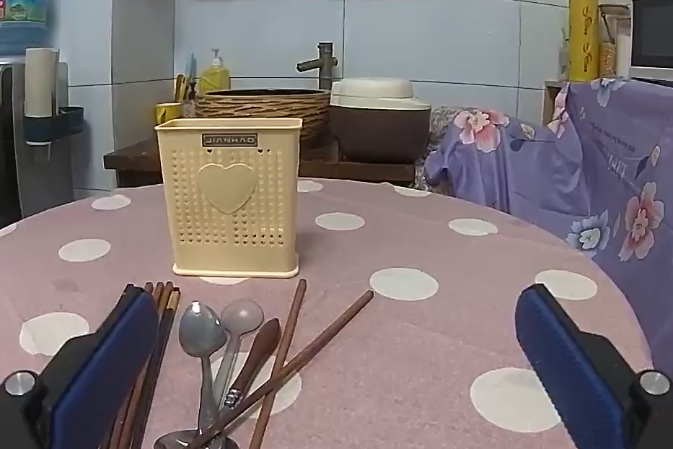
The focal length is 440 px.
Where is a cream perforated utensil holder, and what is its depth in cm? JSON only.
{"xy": [229, 170], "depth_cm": 41.5}
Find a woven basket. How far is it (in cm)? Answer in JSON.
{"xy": [278, 102], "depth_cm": 105.0}
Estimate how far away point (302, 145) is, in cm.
113.6
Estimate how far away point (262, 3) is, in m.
1.411
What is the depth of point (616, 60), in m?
1.074
